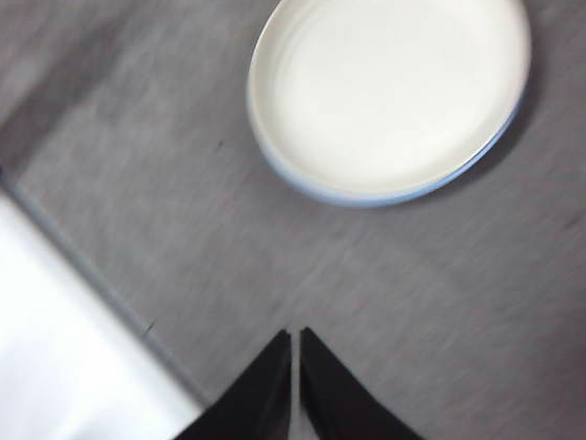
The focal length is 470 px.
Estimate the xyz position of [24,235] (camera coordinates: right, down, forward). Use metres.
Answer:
(-0.248, 0.015, 0.442)

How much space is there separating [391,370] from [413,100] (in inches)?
7.91

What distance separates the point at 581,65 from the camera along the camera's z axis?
346mm

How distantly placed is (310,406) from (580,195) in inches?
11.44

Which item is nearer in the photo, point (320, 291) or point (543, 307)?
point (543, 307)

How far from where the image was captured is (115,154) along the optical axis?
0.447 metres

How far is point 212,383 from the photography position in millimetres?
347

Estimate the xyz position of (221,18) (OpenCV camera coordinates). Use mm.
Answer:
(-68, -194, 464)

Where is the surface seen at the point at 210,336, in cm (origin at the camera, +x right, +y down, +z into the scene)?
(-6.3, 8.9, 36.1)

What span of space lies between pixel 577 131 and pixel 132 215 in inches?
13.90

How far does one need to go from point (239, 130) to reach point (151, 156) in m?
0.087

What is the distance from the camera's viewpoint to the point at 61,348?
39.0 centimetres

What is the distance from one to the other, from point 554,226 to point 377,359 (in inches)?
5.75

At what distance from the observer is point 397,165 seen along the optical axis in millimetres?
353

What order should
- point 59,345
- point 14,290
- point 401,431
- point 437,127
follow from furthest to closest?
point 14,290 > point 59,345 > point 437,127 > point 401,431

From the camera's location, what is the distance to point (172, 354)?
36.4 centimetres

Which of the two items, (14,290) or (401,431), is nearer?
(401,431)

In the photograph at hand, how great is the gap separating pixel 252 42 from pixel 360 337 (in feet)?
0.932

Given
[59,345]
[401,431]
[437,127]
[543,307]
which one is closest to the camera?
[401,431]

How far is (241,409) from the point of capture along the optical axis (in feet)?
0.268

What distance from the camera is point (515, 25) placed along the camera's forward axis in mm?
334

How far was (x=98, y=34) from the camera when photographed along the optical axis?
507 millimetres

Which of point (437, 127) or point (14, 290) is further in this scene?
point (14, 290)
